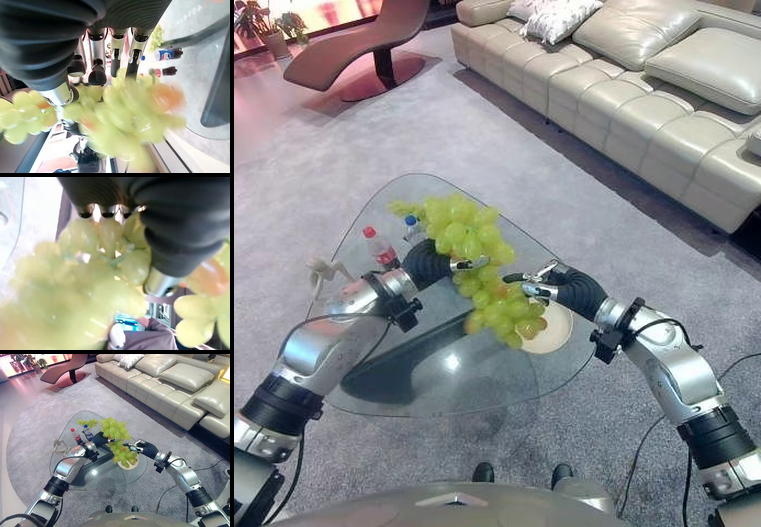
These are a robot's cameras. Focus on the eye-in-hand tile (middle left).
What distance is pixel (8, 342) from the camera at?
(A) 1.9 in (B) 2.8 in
(B)
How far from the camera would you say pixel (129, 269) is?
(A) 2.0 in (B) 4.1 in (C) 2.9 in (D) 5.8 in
(C)
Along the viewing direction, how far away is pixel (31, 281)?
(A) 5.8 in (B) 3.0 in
(B)
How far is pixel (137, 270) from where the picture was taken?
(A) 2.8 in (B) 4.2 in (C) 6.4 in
(A)
